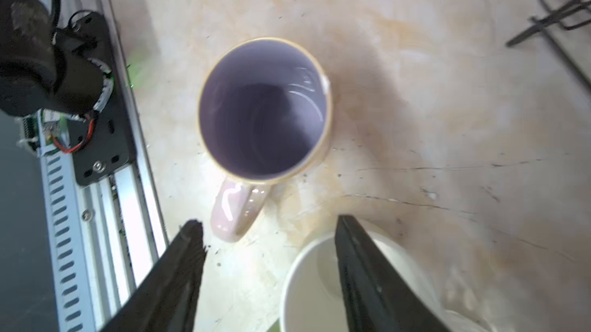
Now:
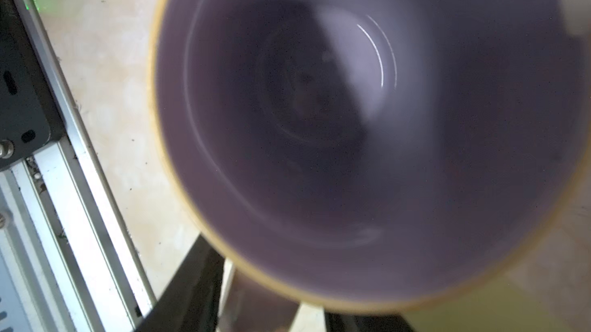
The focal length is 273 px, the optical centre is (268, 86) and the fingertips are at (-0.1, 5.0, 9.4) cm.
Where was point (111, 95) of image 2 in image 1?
[166, 136]
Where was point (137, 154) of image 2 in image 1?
[177, 173]
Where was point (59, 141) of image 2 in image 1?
[131, 164]
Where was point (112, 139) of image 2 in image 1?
[163, 164]
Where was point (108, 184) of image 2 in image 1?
[157, 193]
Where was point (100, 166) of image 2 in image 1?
[153, 181]
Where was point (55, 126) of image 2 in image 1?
[131, 153]
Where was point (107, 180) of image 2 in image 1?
[156, 190]
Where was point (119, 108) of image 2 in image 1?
[169, 143]
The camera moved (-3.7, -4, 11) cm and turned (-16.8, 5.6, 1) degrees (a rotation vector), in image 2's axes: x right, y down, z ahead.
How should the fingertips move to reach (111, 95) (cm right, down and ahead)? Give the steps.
In image 1: (166, 136)
Lens distortion: small, but non-square pixels can throw off triangulation
Depth ≈ 18.4 cm
Right of the camera = (x - centre x) · depth / focal length = (111 - 268) · 18.4 / 273 = -10.6 cm
Down from the camera = (y - centre y) · depth / focal length = (95 - 86) · 18.4 / 273 = 0.6 cm
Offset = (right, down, depth) - fingertips = (-10.6, 0.6, 18.4) - (-0.1, 5.0, 9.4) = (-10.5, -4.4, 9.0) cm
Between the fingers? no
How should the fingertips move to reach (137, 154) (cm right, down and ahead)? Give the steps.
In image 1: (177, 173)
Lens distortion: small
Corrected for the turn = (177, 173) rotated by (16.8, -5.6, -1) degrees = (152, 93)
Parallax in y = 93 - 154 = -61 px
Pixels from centre = 93 - 86 = 7 px
Depth = (focal length · move down - pixels from centre · move ahead) / parallax = (273 · (-4) - 7 · 11) / (-61) = (-1092 - 77) / (-61) = -1169 / (-61) = 19.2 cm
Right of the camera ≈ -9.3 cm
Down from the camera ≈ 4.5 cm
Offset = (right, down, depth) - fingertips = (-9.3, 4.5, 19.2) - (-0.1, 5.0, 9.4) = (-9.2, -0.5, 9.8) cm
Between the fingers? no
